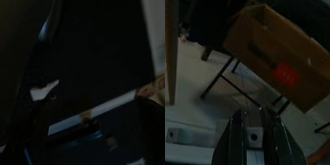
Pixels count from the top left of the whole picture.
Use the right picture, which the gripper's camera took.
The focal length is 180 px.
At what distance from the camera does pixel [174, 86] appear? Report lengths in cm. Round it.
83 cm

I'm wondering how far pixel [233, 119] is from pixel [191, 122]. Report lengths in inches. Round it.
35 in

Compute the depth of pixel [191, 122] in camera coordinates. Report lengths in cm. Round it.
93 cm

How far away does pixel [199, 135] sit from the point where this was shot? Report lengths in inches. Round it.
4 in

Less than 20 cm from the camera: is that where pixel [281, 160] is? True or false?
True

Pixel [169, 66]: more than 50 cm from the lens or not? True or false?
True

